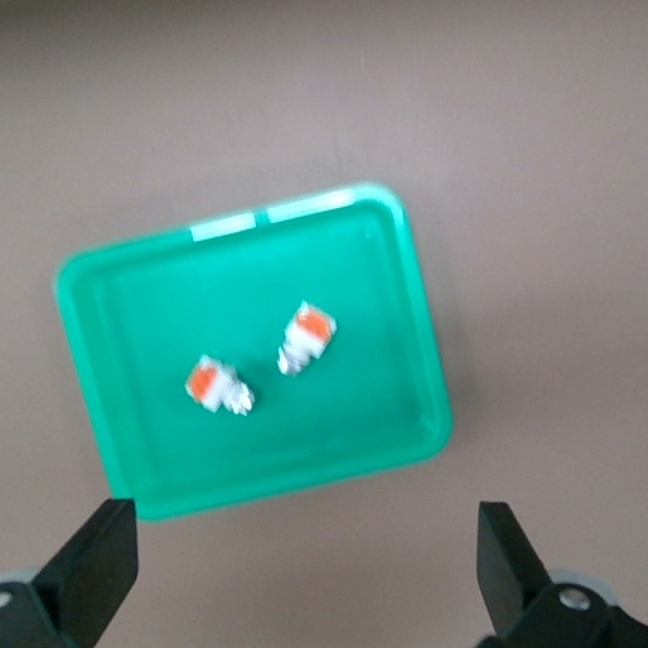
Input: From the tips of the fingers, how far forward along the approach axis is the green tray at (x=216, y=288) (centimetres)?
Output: 40.3
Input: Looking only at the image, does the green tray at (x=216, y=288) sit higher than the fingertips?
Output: yes
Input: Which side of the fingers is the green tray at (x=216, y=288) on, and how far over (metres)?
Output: 0.116 to the left
